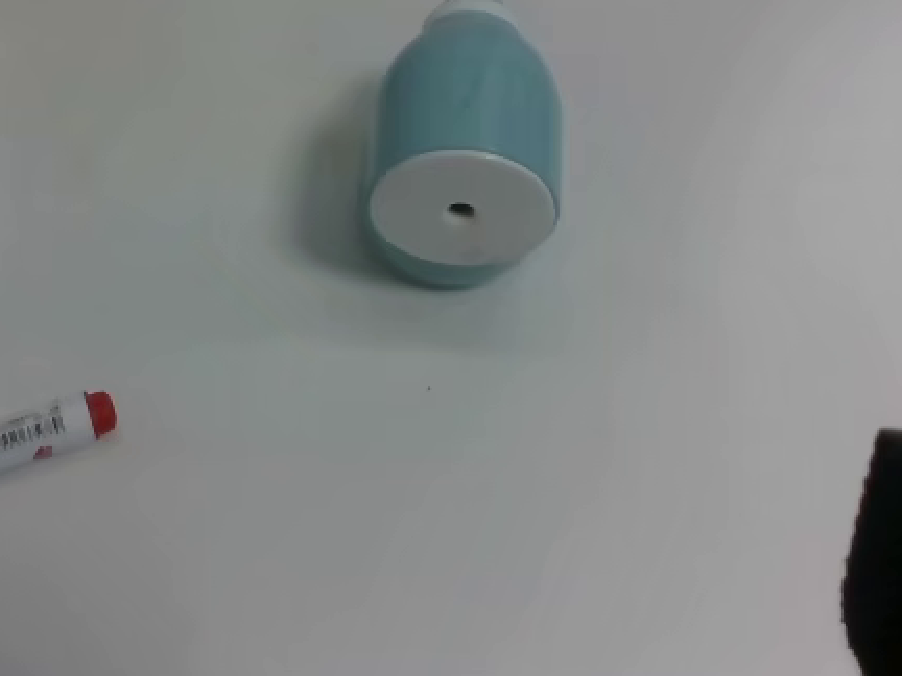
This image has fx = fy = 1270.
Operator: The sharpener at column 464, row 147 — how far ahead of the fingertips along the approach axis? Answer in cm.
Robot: ~24.9 cm.
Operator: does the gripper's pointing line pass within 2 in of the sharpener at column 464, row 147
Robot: No.
